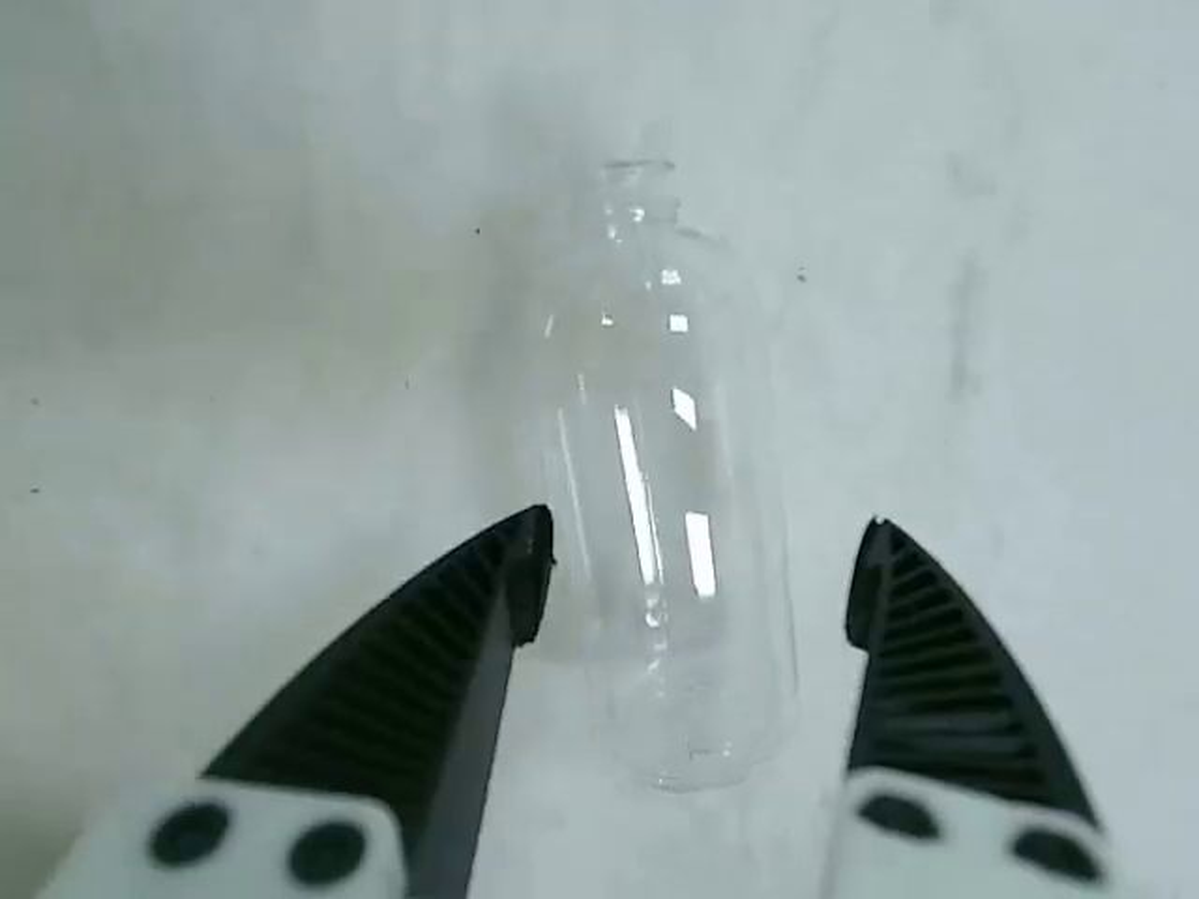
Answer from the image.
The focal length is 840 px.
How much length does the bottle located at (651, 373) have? Approximately 13.9 centimetres.
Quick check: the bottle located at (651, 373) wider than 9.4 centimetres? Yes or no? No.
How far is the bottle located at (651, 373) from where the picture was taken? Somewhere near 17.4 centimetres.
